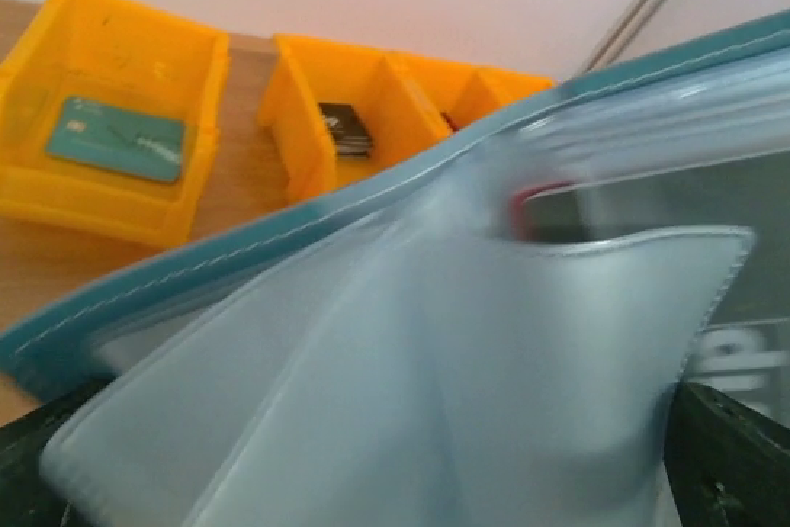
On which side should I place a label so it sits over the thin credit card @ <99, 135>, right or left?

left

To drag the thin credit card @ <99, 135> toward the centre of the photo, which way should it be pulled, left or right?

right

